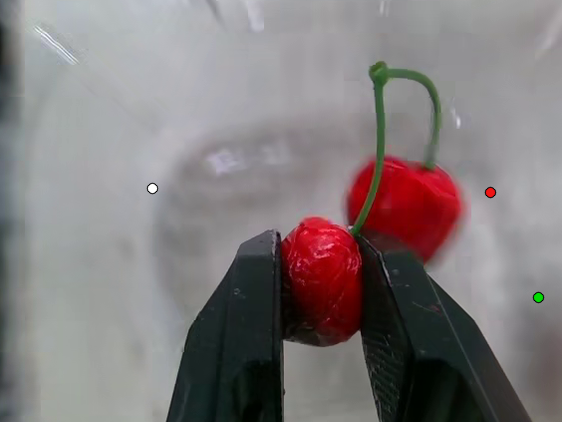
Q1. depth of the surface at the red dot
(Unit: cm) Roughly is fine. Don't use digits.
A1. Fifteen centimetres.

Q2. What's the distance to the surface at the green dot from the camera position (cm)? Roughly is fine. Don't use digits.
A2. Fourteen centimetres.

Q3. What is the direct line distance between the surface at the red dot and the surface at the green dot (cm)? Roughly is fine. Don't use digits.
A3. Four centimetres.

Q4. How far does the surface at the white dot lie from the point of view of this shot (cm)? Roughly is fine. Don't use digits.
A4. Fifteen centimetres.

